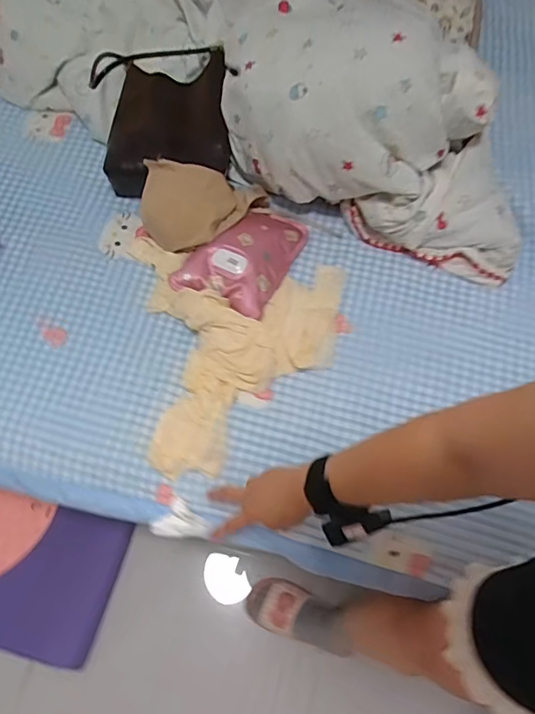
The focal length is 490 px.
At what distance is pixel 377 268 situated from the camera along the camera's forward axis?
91.0 centimetres

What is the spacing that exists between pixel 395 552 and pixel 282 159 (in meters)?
0.648

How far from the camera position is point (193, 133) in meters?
0.878

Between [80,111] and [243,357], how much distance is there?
0.646 meters

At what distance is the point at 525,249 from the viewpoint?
2.894ft

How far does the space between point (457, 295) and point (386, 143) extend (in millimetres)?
291

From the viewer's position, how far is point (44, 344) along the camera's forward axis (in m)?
0.819

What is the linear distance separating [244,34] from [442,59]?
0.337m

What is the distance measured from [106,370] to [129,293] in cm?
14.7

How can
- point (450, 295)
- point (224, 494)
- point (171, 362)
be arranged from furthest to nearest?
point (450, 295) → point (171, 362) → point (224, 494)

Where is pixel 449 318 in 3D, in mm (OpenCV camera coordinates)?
(314, -67, 867)

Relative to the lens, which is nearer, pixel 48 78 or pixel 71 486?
pixel 71 486

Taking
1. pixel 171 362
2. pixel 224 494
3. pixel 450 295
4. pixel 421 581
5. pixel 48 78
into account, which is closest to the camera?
pixel 224 494

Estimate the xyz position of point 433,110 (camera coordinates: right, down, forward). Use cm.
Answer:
(25.4, -37.9, 77.2)

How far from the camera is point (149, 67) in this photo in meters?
0.909

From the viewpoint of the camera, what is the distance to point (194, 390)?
0.778 meters

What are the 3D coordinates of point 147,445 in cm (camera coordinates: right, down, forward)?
(-18.6, 13.6, 74.8)

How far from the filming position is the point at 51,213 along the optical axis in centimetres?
93.8

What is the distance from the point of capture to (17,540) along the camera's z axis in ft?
3.521

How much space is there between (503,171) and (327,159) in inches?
14.29

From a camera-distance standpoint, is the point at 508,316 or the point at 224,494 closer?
the point at 224,494

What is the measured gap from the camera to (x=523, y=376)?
32.50 inches
